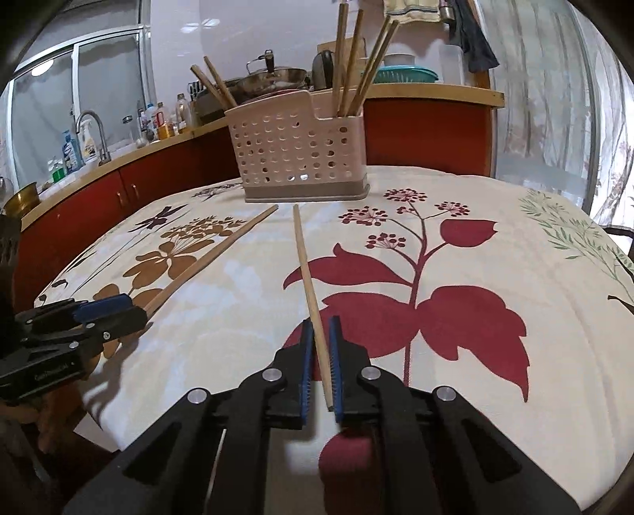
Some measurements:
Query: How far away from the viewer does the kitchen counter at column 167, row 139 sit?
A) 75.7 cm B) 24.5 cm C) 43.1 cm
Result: A
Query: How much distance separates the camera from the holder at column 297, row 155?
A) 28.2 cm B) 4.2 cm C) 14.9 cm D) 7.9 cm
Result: A
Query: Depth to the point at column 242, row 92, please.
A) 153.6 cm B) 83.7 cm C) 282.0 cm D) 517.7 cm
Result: B
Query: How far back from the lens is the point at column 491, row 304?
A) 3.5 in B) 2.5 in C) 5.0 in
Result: C
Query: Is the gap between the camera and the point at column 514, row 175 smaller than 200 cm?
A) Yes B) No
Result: A
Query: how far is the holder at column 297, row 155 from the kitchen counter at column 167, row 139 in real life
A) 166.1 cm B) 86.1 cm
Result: B
